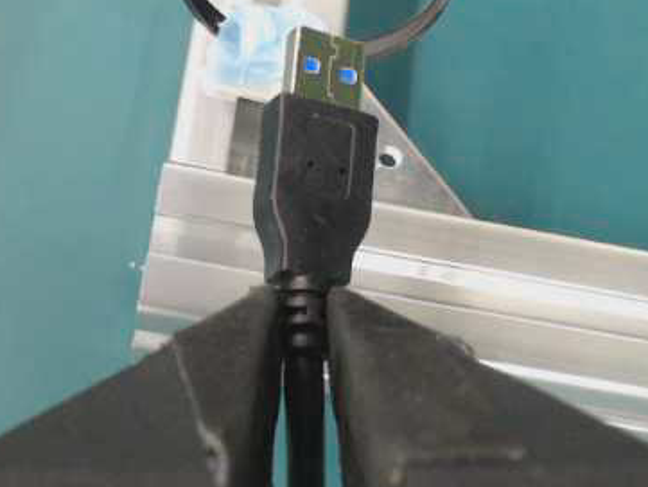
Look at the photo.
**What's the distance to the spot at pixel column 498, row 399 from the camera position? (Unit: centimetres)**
9.8

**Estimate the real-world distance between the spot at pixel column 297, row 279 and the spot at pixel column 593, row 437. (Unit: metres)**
0.076

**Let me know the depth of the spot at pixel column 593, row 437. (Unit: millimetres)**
87

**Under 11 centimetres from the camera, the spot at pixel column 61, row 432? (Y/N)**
Y

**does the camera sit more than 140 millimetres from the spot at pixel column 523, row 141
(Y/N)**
Y

